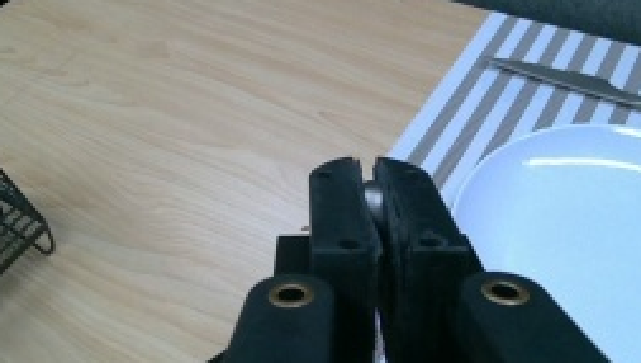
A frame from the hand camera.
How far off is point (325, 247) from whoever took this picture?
Relative to the camera, point (325, 247) sits at a depth of 0.078 m.
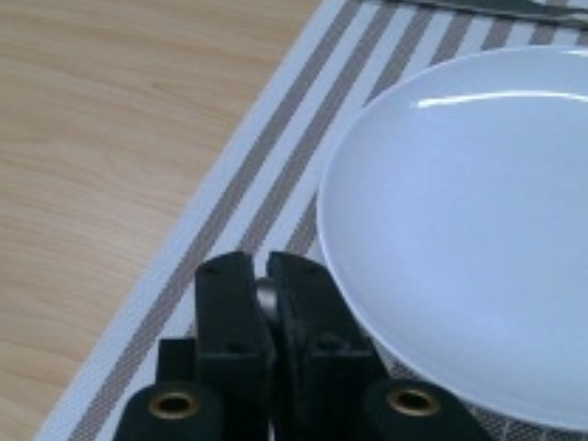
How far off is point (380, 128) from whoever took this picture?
Relative to the camera, point (380, 128) sits at a depth of 0.323 m.
